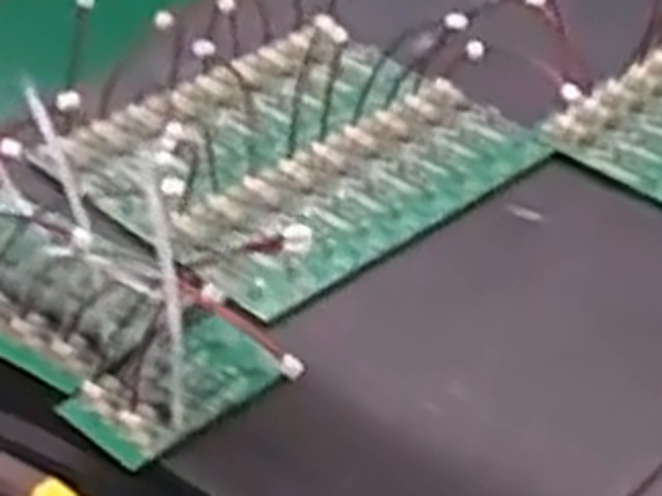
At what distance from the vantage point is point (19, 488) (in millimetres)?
571

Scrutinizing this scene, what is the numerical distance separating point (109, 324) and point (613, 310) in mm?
211

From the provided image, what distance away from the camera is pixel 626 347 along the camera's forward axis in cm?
59.1

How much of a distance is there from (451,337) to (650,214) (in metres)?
0.129

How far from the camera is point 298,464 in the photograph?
53.4 cm

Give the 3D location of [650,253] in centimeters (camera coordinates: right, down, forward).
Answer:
(14.2, 0.2, 63.9)

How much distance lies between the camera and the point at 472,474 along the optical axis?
0.536 m

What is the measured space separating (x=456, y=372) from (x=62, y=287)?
0.529ft

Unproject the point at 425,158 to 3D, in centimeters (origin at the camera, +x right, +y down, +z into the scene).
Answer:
(4.5, -4.2, 68.6)

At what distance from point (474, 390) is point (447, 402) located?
0.014 meters

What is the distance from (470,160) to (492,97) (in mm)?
54

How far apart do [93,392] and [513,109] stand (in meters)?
0.286

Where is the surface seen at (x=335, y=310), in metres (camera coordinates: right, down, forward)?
(0.002, 0.026, 0.601)

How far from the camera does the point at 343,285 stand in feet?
2.020

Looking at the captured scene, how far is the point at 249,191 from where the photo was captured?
0.654 meters

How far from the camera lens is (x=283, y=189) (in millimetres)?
662

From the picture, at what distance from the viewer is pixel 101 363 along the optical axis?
56.8 cm

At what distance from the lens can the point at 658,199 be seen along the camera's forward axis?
0.670 metres
